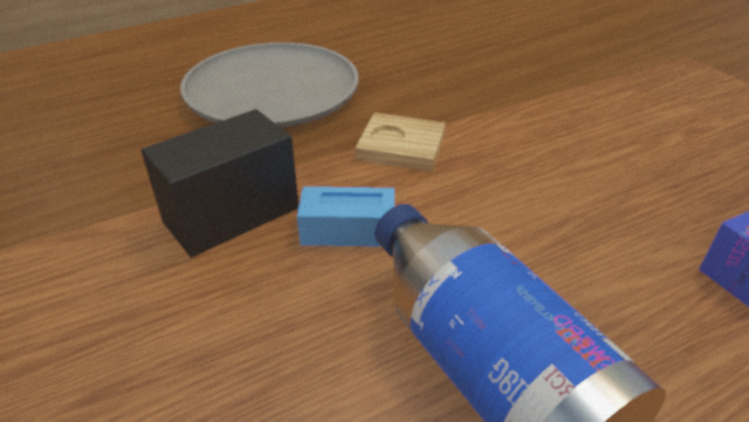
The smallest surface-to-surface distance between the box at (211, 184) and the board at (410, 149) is 6.7 centimeters.
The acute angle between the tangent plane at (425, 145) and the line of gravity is 90°.
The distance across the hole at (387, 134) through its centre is 2.8 centimeters.
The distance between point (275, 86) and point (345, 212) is 22.7 centimeters.
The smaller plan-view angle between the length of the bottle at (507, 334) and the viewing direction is 31°.
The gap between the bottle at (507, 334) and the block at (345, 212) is 1.4 centimeters.
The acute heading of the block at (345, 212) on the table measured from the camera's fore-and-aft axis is 89°.
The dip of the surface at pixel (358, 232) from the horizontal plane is 90°.
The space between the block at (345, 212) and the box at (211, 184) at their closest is 0.8 centimeters.
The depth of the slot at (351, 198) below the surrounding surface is 0.3 centimeters.
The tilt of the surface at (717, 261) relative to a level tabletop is 90°.
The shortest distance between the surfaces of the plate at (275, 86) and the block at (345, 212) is 10.5 centimeters.
